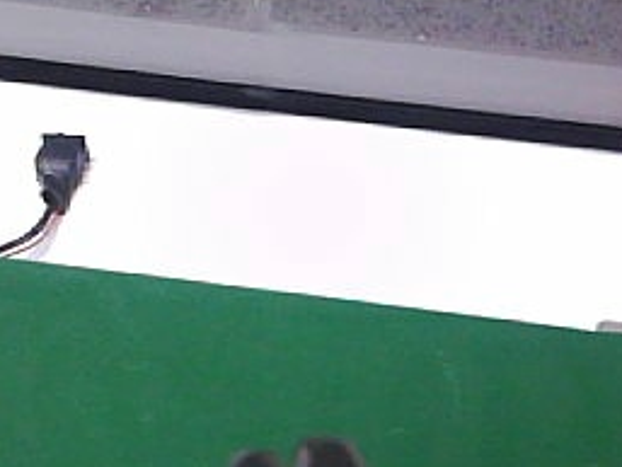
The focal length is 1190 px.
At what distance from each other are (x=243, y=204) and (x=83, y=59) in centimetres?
12.2

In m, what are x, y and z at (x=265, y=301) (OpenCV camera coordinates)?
(-0.015, 0.022, 0.390)

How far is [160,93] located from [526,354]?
10.54 inches

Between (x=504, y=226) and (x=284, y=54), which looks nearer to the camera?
(x=504, y=226)

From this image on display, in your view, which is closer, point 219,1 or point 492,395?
point 492,395

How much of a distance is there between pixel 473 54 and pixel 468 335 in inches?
7.64

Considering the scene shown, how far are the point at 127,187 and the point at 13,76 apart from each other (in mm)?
104

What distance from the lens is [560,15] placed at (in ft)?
1.629

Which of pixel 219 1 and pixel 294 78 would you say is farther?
pixel 294 78

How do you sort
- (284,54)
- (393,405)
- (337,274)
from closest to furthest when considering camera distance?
1. (393,405)
2. (337,274)
3. (284,54)

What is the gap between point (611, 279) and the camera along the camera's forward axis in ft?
1.630

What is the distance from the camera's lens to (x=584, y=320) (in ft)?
1.575

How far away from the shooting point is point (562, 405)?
364 mm

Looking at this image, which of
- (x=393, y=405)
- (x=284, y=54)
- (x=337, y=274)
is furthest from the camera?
(x=284, y=54)

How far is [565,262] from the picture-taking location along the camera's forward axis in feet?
1.650

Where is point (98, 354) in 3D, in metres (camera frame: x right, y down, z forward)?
(-0.067, 0.038, 0.374)

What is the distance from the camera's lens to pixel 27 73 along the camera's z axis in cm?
58.7

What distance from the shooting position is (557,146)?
556 millimetres

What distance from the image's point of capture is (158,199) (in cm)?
52.6

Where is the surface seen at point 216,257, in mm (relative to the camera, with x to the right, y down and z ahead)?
(-40, 10, 502)

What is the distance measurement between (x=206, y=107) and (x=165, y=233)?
0.087 metres

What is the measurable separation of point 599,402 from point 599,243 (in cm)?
15.8

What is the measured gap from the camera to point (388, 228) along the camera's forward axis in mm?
515
